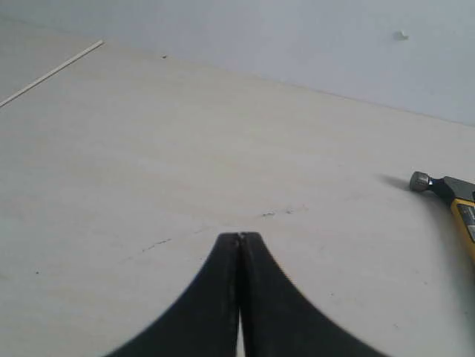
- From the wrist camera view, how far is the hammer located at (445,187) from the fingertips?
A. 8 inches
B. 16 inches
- B
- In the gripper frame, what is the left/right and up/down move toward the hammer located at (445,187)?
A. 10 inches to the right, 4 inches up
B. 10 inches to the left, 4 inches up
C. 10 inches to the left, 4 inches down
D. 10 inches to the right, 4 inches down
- D
